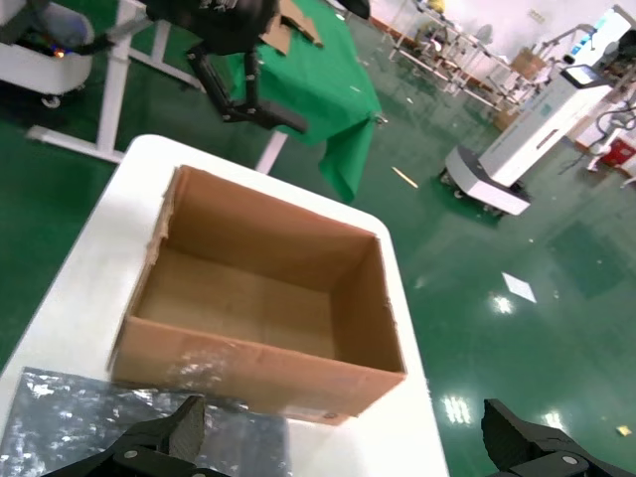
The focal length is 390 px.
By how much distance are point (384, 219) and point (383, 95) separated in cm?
221.0

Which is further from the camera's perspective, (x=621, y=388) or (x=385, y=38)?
(x=385, y=38)

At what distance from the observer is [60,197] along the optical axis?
1.39m

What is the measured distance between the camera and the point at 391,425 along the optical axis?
1.948ft

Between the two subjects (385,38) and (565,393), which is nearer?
(565,393)

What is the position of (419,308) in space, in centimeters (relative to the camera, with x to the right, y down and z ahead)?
(52.2, 35.3, 203.9)

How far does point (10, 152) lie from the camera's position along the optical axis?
1.41 meters

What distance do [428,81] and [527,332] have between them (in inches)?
164.74

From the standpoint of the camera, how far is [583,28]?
5309 millimetres

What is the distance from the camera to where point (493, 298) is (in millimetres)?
2452

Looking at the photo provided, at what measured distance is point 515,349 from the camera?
2.20m

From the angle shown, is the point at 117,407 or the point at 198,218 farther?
the point at 198,218

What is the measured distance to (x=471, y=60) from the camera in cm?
547.4

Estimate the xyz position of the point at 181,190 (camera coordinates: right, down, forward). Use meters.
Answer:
(-0.189, -0.069, 0.529)

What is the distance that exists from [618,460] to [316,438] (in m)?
2.27

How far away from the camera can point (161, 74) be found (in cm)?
226.1
